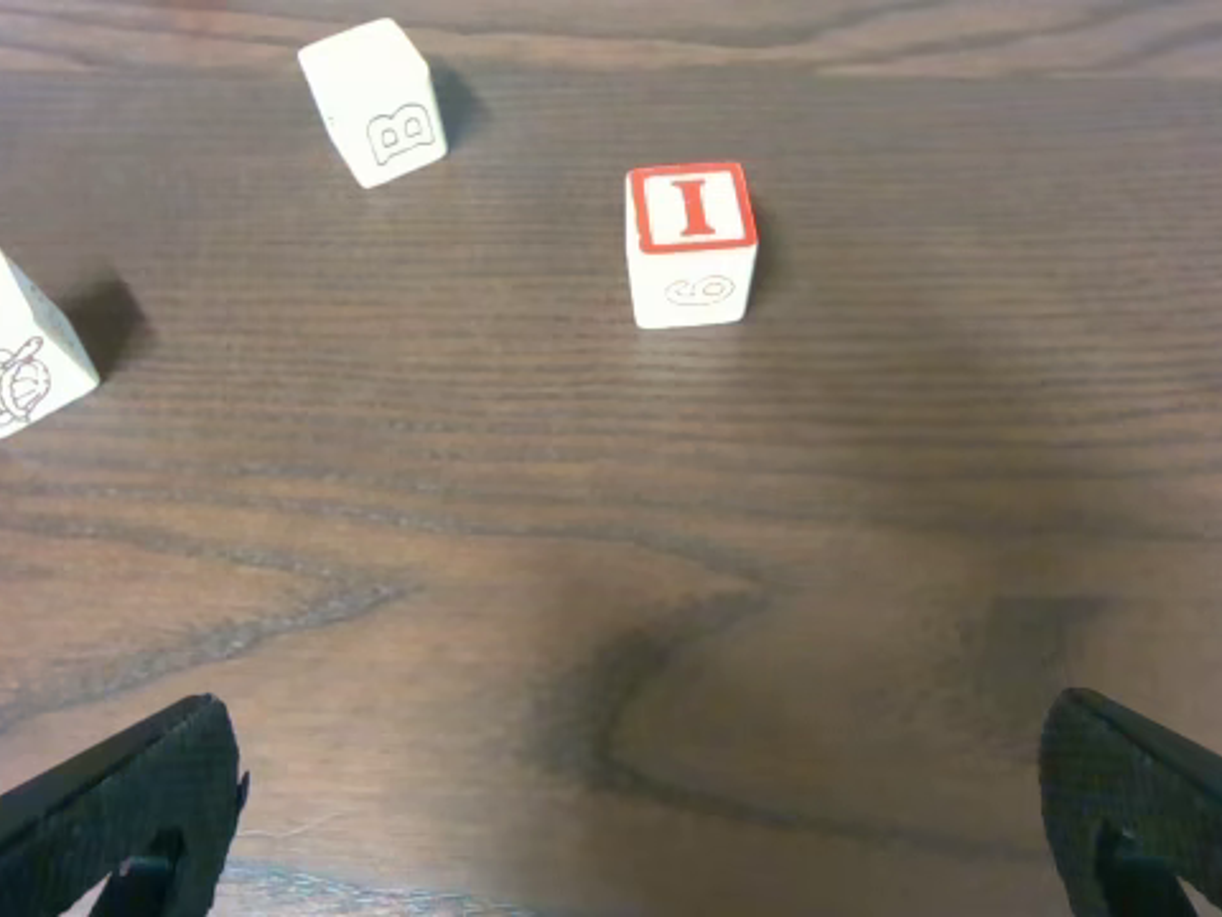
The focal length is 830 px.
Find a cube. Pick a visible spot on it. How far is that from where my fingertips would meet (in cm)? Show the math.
Where the fingertips would meet: at (624, 758), depth: about 9.5 cm
Cube: at (365, 67), depth: about 23.1 cm
Forward = object depth - fingertip depth = 23.1 - 9.5 = 13.6 cm
Right of the fingertips: about -7.3 cm
Down from the fingertips: about -14.4 cm
Straight-line distance = sqrt(forward^2 + right^2 + down^2) = sqrt(13.6^2 + (-7.3)^2 + (-14.4)^2) = 21.1 cm
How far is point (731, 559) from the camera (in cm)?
19.5
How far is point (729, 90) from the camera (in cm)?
27.0
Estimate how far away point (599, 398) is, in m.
0.216
